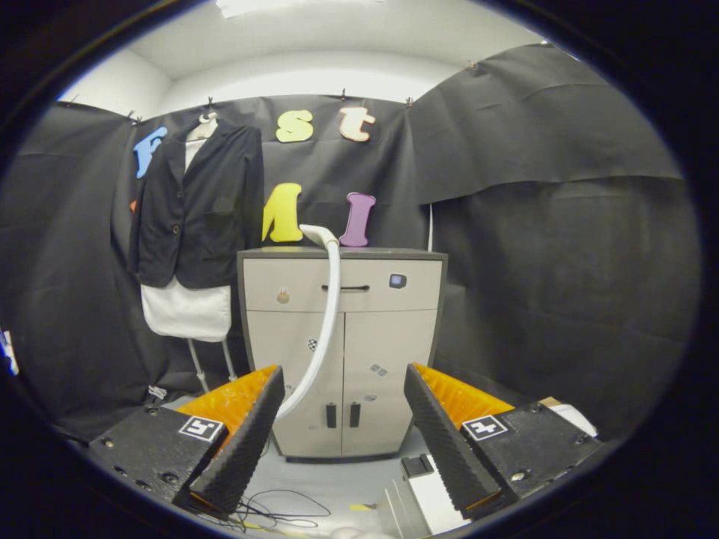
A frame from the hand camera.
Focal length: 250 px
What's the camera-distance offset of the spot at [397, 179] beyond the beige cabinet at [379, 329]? 0.584 m
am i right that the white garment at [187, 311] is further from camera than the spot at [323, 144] No
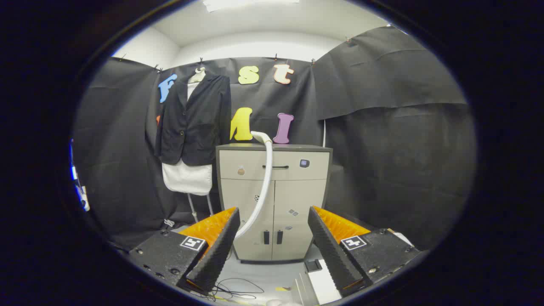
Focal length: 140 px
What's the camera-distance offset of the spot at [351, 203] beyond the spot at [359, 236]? 0.780 m
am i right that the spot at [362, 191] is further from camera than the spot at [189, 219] No
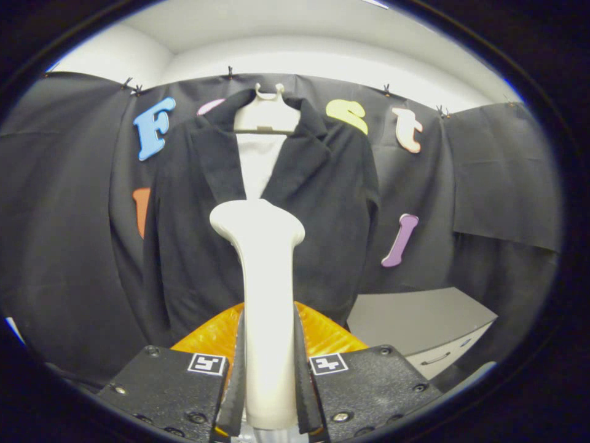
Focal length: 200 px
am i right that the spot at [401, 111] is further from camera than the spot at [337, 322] Yes
